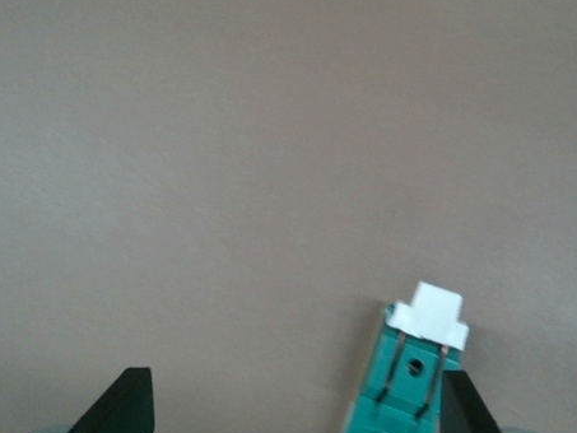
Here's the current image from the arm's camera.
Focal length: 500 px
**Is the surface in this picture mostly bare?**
Yes, most of the surface is empty.

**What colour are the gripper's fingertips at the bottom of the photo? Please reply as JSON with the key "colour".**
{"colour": "black"}

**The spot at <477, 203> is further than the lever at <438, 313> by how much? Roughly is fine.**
7 cm

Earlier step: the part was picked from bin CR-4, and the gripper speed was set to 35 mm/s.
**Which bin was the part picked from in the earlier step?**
The part was picked from bin CR-4.

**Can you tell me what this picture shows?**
A small teal part with a white piece at one end lies on a plain greyish-brown surface, with dark gripper fingers poking in at the bottom edge.

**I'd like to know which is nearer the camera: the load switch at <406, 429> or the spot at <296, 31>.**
the load switch at <406, 429>

